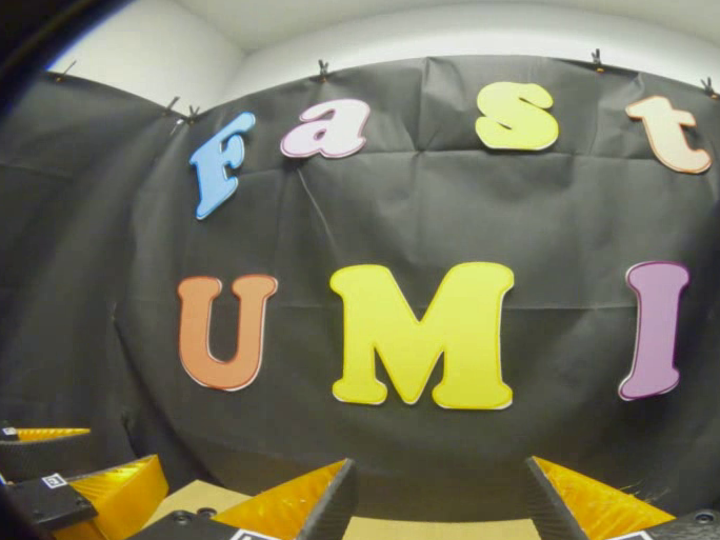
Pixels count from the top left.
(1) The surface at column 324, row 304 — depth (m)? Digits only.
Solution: 0.684
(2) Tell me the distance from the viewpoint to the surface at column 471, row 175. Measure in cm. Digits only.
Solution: 66.1
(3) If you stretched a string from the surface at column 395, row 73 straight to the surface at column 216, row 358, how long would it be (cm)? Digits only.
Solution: 93.7
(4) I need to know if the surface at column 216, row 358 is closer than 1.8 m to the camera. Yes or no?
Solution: Yes
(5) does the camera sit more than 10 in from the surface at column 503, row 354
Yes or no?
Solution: Yes
